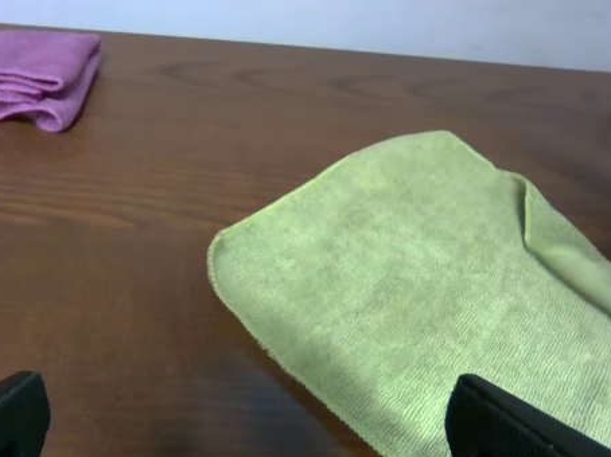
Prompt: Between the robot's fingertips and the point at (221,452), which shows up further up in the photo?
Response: the robot's fingertips

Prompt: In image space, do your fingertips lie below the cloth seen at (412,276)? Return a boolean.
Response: true

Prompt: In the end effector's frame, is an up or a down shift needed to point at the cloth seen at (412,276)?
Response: down

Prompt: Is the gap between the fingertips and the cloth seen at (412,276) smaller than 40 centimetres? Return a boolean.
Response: true

